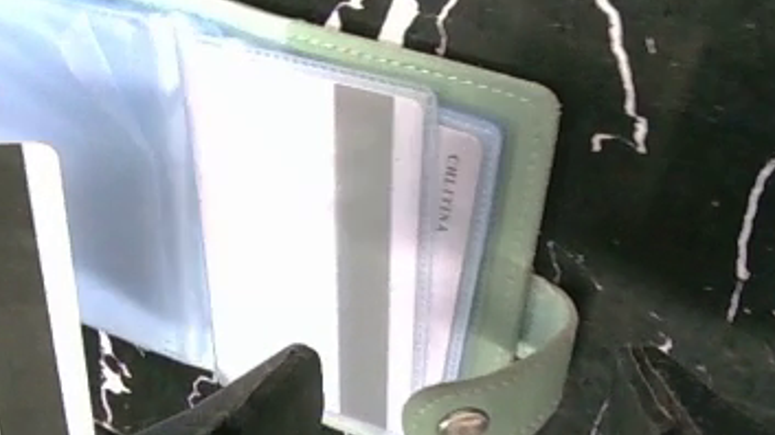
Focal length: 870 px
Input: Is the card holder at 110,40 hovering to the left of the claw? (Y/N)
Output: Y
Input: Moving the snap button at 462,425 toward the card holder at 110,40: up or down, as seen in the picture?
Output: up
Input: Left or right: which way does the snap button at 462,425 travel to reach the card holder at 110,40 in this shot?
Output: left
